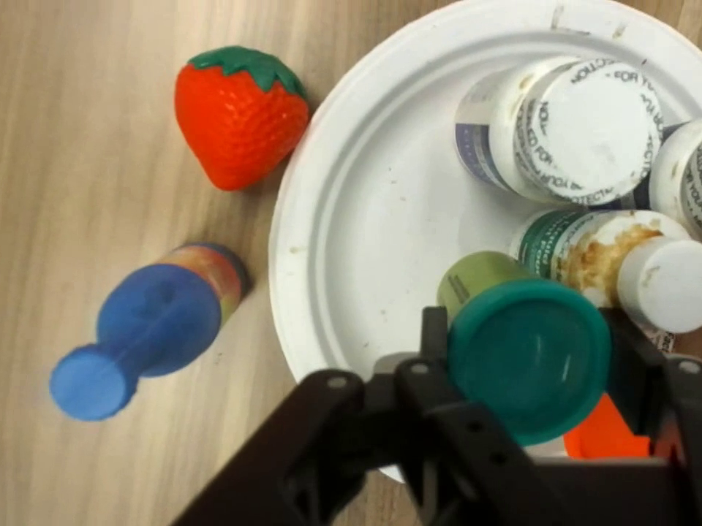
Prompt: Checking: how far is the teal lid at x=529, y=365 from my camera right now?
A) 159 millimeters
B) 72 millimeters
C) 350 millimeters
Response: A

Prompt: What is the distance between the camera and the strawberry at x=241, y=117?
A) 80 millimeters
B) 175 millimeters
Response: B

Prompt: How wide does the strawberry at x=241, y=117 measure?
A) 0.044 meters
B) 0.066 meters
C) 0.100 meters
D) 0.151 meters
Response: A

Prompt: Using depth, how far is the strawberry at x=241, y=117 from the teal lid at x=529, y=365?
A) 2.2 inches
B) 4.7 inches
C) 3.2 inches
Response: B

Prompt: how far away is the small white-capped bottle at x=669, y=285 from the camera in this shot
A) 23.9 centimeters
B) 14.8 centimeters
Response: B

